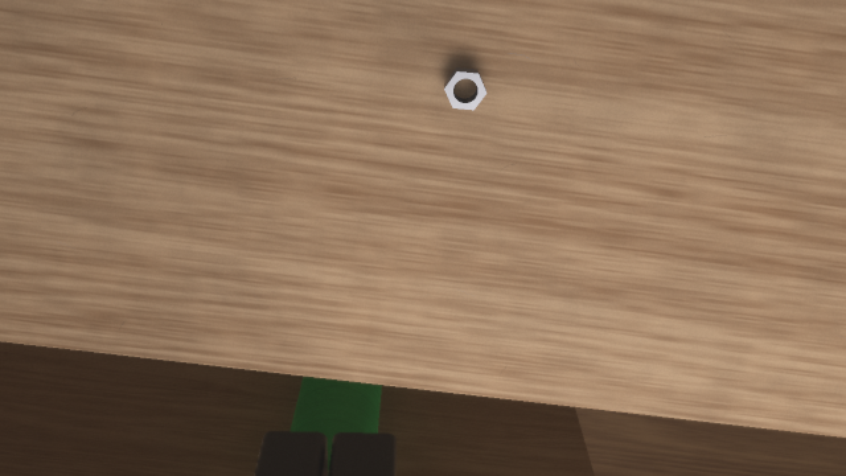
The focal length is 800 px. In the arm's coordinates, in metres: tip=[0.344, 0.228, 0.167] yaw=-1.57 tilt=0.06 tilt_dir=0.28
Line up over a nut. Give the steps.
Nut: at (469, 101)
Going straight down, the gripper lands at: (390, 86)
Offset right in the picture ≈ 0.035 m
Offset up in the picture ≈ -0.004 m
Picture right, in the arm's axes = (cos(yaw), sin(yaw)) = (cos(-1.57), sin(-1.57)) = (0.001, -1.000)
Picture up, in the arm's axes = (-sin(yaw), cos(yaw)) = (1.000, 0.001)
Move = offset right · picture right + offset up · picture up = 0.035 · (0.001, -1.000) + (-0.004) · (1.000, 0.001) = (-0.004, -0.035) m
New position = tip + move = (0.344, 0.228) + (-0.004, -0.035) = (0.340, 0.193) m
Distance to move = √((-0.004)² + (-0.035)²) = 0.035 m
Lined up already (within 0.02 m)? 0.035 ≥ 0.02, so no
